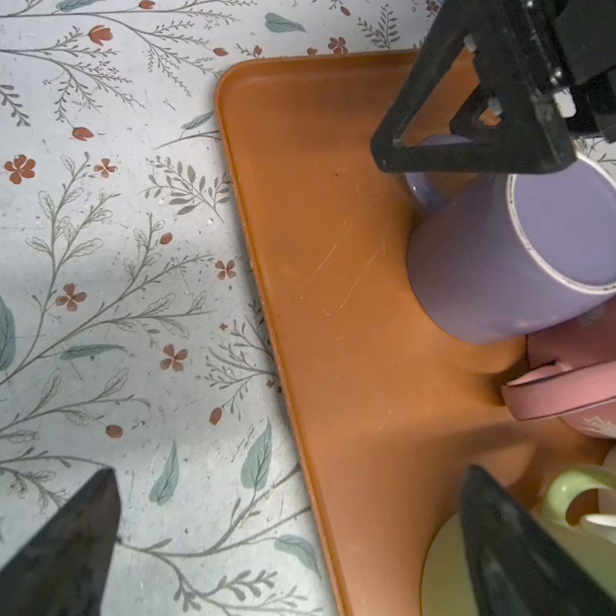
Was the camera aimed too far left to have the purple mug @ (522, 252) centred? yes
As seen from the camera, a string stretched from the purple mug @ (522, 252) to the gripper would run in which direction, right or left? left
